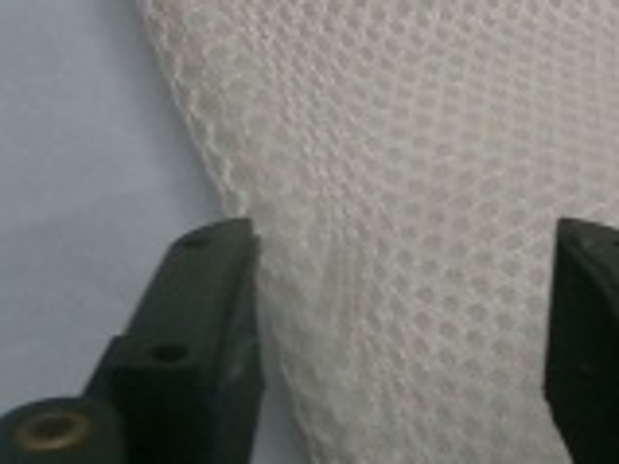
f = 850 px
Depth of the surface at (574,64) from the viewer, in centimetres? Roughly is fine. 15 centimetres
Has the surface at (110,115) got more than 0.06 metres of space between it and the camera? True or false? true
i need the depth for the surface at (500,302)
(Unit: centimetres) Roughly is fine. 12 centimetres
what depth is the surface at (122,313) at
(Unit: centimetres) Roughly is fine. 13 centimetres
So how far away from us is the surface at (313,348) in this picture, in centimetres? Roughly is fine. 10 centimetres
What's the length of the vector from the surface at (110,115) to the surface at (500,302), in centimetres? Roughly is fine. 7 centimetres
